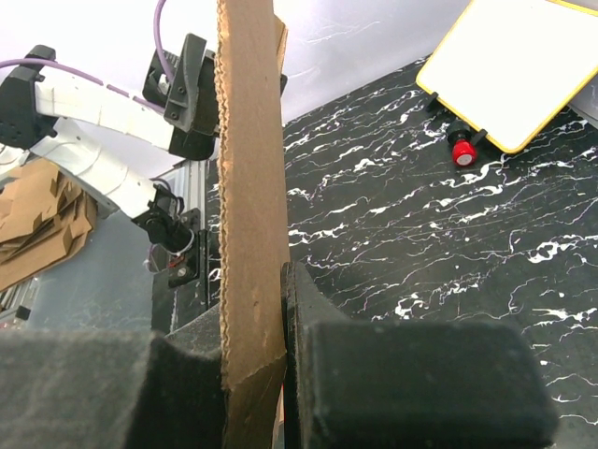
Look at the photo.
1. Please determine how far apart the spot at pixel (567, 367) and the spot at pixel (196, 289) are. Report lengths in metres. Tell me briefly.
~0.582 m
2. Which one's further back, the spot at pixel (53, 280) or the spot at pixel (119, 323)? Answer in a sentence.
It's the spot at pixel (53, 280).
3. Looking at this photo, what's the depth of the spot at pixel (454, 290) (metres)? Answer in a sentence.
It's 0.506 m away.
4. Estimate the camera's range to the spot at pixel (196, 289). Report lengths in metres. Tell me briefly.
Looks like 0.706 m.
5. In terms of distance to the camera, which is greater: the spot at pixel (499, 312) or the spot at pixel (556, 383)? Answer in a sentence.
It's the spot at pixel (499, 312).
6. how far is it the spot at pixel (53, 280) to the spot at pixel (556, 383)
Report lengths in metres. Answer in a sentence.
It comes to 1.051 m.
7. Based on this photo, what's the distance between the spot at pixel (454, 290) and the spot at pixel (499, 312) (metres)? Tell me briefly.
~0.062 m
